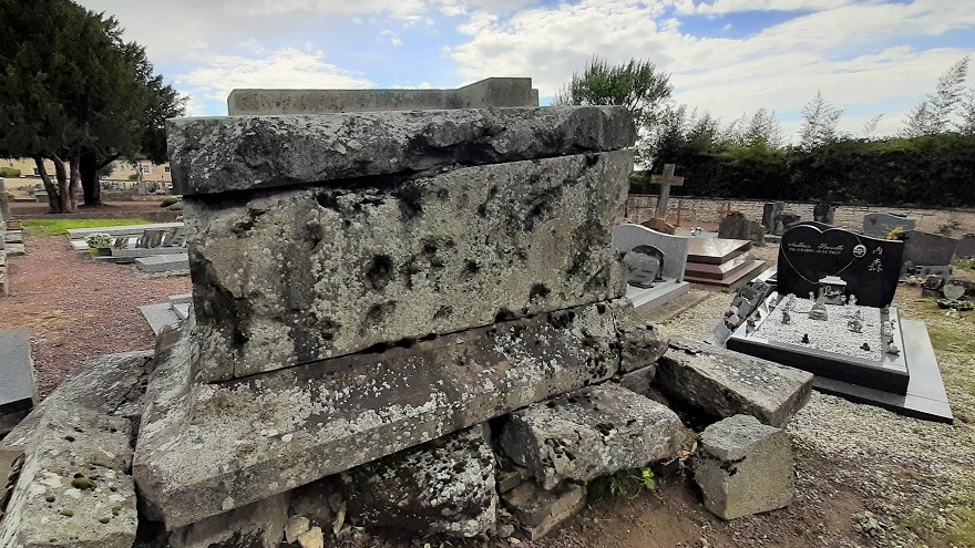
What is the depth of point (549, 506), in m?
2.201
